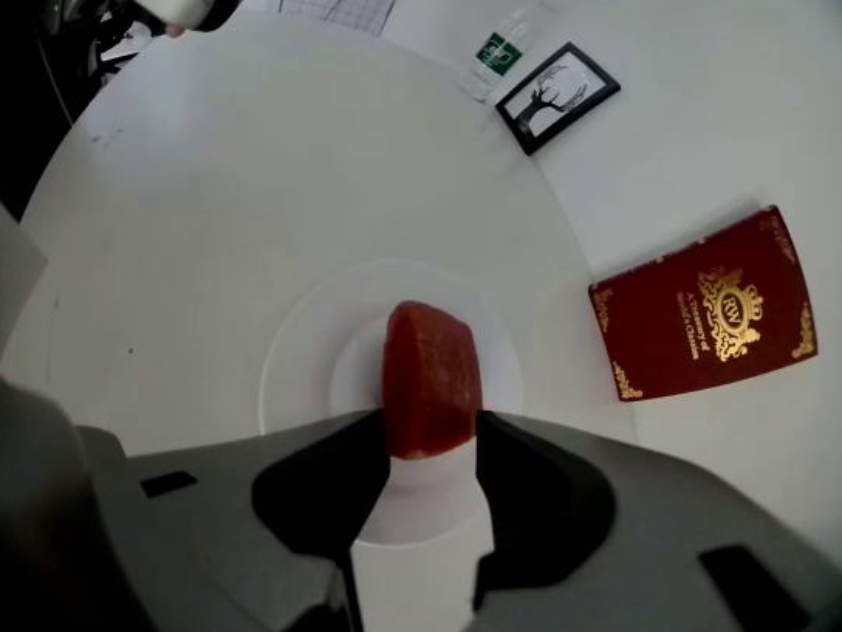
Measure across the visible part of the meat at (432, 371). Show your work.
Real span ≈ 6.5 cm
Endpoints: (432, 307), (432, 456)
Span in pixels = 456 − 307 = 149 px
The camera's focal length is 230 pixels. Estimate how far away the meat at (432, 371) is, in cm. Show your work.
Depth = focal length × real span ÷ span in pixels = 230 × 6.5 ÷ 149 = 10.0 cm
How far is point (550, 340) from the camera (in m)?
0.210
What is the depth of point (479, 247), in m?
0.194
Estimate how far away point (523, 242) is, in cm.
24.0
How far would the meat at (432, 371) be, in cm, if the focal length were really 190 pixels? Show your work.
Depth = focal length × real span ÷ span in pixels = 190 × 6.5 ÷ 149 = 8.3 cm
